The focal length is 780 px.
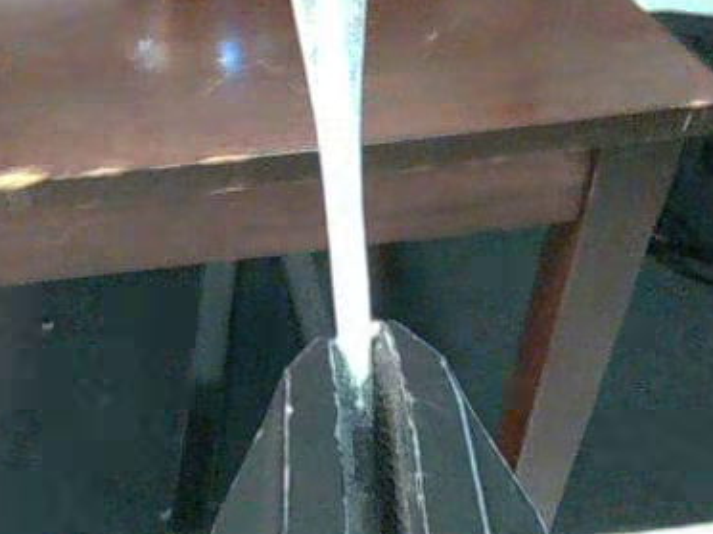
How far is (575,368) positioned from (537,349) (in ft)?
0.083

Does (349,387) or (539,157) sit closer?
(349,387)

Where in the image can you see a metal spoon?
(324,27)

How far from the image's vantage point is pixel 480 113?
349 millimetres

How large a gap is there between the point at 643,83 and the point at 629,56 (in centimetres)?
2.4

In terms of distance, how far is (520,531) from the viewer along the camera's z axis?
0.075 metres

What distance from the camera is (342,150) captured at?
109 millimetres

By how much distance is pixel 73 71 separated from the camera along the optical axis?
1.247 feet

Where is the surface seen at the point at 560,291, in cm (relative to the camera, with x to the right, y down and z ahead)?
(11.3, 1.4, 44.4)

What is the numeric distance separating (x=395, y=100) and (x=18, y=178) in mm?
172

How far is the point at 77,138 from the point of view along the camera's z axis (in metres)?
0.338

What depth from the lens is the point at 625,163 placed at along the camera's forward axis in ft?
1.224

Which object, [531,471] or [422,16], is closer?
[422,16]

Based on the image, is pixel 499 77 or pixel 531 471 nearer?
pixel 499 77

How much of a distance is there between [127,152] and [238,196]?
0.053 meters

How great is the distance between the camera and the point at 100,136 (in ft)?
1.111

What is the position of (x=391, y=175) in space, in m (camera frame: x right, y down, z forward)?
(0.016, -0.042, 0.354)

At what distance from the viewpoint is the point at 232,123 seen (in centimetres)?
34.3
